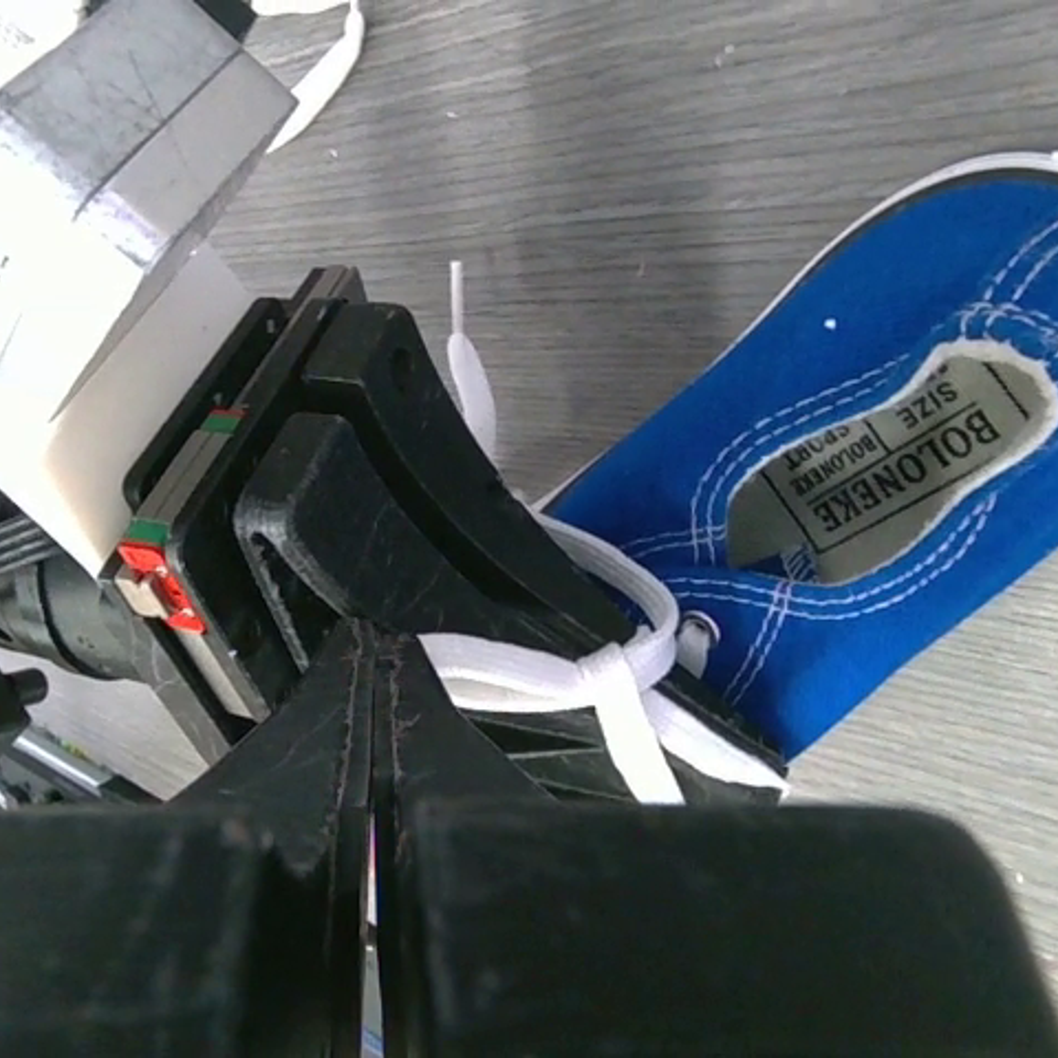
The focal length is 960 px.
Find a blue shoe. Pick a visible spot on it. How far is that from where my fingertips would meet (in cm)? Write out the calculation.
Where the fingertips would meet: at (375, 640), depth ~ 14.9 cm
Blue shoe: at (840, 538), depth ~ 19.4 cm
Forward = object depth - fingertip depth = 19.4 - 14.9 = 4.5 cm
Right of the fingertips ~ 9.4 cm
Down from the fingertips ~ -1.6 cm
Total distance = sqrt(forward**2 + right**2 + down**2) = sqrt(4.5**2 + 9.4**2 + (-1.6)**2) = 10.5 cm
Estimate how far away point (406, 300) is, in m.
0.276
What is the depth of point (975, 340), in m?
0.115
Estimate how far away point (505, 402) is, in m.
0.265
